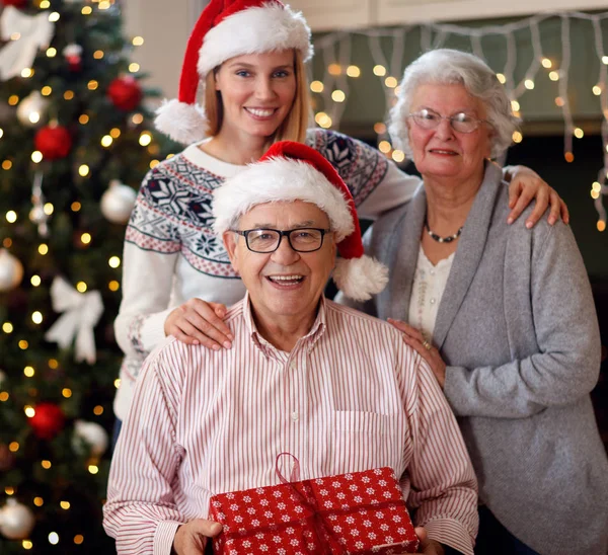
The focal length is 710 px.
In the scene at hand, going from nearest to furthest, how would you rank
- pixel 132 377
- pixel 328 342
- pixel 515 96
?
pixel 328 342 → pixel 132 377 → pixel 515 96

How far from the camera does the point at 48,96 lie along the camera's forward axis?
2766mm

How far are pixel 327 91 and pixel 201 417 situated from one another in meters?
2.61

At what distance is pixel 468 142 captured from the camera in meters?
1.78

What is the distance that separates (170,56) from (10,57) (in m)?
1.21

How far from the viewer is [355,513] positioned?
143cm

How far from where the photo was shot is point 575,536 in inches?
68.3

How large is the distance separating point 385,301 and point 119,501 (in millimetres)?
863

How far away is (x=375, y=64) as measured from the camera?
12.2 ft

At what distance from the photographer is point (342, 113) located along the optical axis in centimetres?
383

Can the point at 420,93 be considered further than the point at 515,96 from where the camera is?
No

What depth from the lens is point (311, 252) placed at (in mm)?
1608

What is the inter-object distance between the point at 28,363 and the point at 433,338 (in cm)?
179

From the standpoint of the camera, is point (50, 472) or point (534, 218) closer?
point (534, 218)

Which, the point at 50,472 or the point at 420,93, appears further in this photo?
the point at 50,472

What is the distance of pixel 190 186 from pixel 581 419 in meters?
1.15

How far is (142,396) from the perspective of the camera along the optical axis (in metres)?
1.62

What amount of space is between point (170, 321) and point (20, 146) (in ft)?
4.87

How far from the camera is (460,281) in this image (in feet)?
5.83

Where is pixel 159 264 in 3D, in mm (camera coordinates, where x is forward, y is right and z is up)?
(1912, -388, 34)

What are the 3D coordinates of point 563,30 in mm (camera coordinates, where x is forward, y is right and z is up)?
(3293, 1202, 1141)

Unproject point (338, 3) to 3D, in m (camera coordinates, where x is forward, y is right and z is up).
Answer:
(3.75, 0.18, 1.44)

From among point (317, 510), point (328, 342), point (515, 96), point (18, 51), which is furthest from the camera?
point (515, 96)
